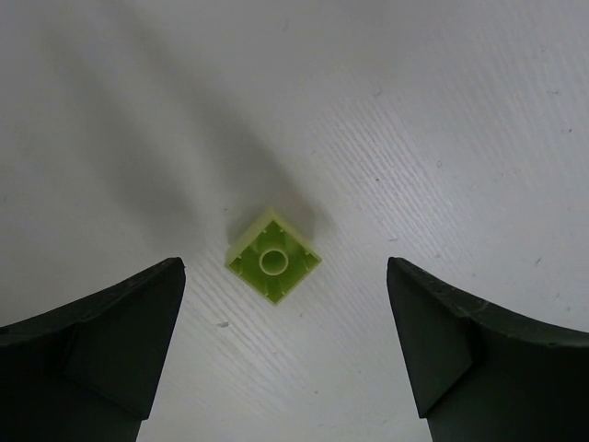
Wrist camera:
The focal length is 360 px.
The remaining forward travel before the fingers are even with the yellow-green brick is 1.2 cm.
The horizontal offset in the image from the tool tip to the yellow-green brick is 0.5 cm left.
